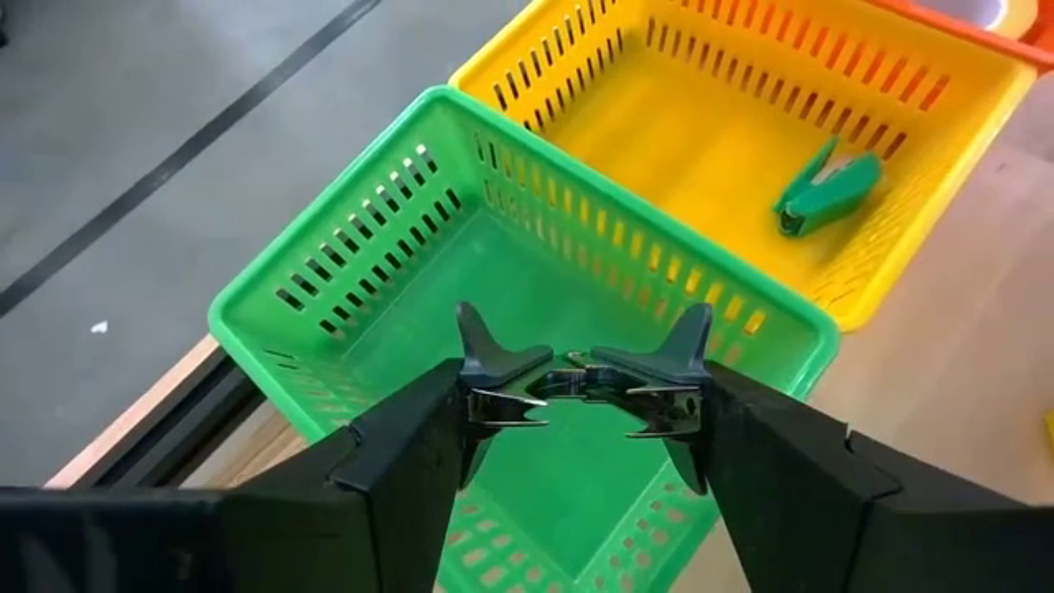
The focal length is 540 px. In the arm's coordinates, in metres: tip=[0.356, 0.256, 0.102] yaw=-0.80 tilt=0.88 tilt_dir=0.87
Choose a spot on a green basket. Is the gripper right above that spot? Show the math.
Green basket: pixel (466, 214)
Where the gripper would land: (580, 394)
Gap right in the picture ~ -0.045 m
Gap up in the picture ~ 0.105 m
Picture right, in the arm's axes = (cos(yaw), sin(yaw)) = (cos(-0.80), sin(-0.80)) = (0.697, -0.717)
Picture up, in the arm's axes = (-sin(yaw), cos(yaw)) = (0.717, 0.697)
Move = gap right * picture right + gap up * picture up = -0.045 * (0.697, -0.717) + 0.105 * (0.717, 0.697) = (0.044, 0.105) m
New position = tip + move = (0.356, 0.256) + (0.044, 0.105) = (0.400, 0.361) m
Length of the move = sqrt(0.044**2 + 0.105**2) = 0.114 m
Lined up (within 0.02 m)? 0.114 >= 0.02, so no
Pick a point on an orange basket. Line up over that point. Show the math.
Orange basket: pixel (1030, 48)
Where the gripper would land: (580, 394)
Gap right in the picture ~ 0.140 m
Gap up in the picture ~ 0.107 m
Picture right, in the arm's axes = (cos(yaw), sin(yaw)) = (cos(-0.80), sin(-0.80)) = (0.697, -0.717)
Picture up, in the arm's axes = (-sin(yaw), cos(yaw)) = (0.717, 0.697)
Move = gap right * picture right + gap up * picture up = 0.140 * (0.697, -0.717) + 0.107 * (0.717, 0.697) = (0.174, -0.026) m
New position = tip + move = (0.356, 0.256) + (0.174, -0.026) = (0.530, 0.230) m
Length of the move = sqrt(0.174**2 + (-0.026)**2) = 0.176 m
Lined up before the move (within 0.02 m)? 0.176 >= 0.02, so no
